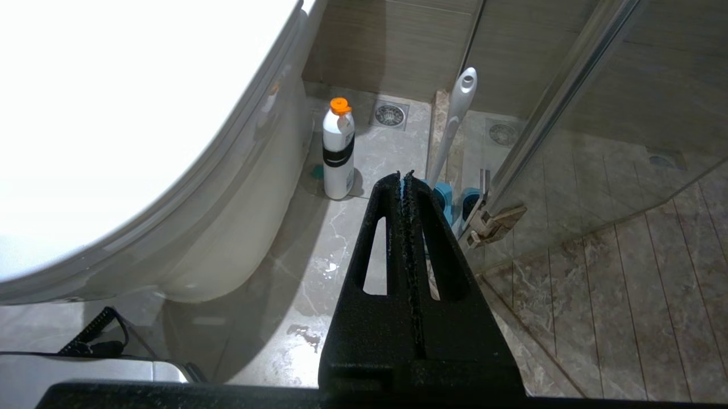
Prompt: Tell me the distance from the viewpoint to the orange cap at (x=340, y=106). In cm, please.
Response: About 58.9 cm

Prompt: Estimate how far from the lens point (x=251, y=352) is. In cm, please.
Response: About 63.6 cm

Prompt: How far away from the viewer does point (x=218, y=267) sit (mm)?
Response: About 635 mm

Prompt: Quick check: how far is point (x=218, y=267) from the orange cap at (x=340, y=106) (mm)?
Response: About 346 mm

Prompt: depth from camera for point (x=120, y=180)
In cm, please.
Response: About 31.8 cm

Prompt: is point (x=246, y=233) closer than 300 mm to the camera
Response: No

